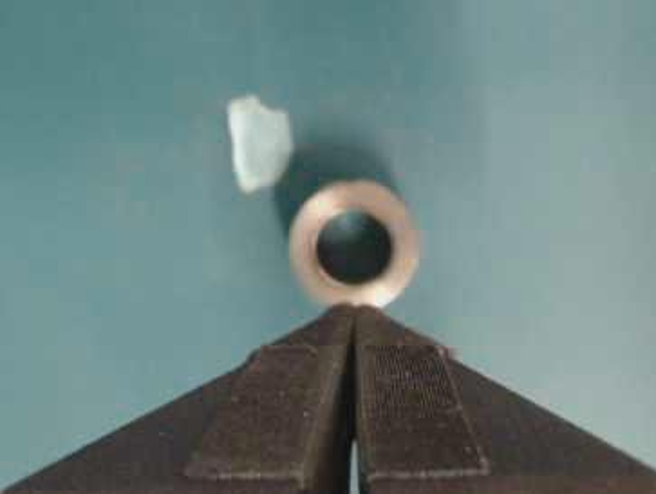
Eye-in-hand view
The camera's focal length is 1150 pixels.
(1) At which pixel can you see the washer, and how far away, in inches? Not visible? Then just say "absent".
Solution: x=353, y=243, 9in
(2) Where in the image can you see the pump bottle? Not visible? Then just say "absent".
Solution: absent
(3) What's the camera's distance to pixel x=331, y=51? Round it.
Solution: about 8in
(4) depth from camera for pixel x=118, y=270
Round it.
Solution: about 9in
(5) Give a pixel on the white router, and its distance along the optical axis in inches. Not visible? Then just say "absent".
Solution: absent
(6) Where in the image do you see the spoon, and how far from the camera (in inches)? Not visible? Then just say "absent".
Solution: absent
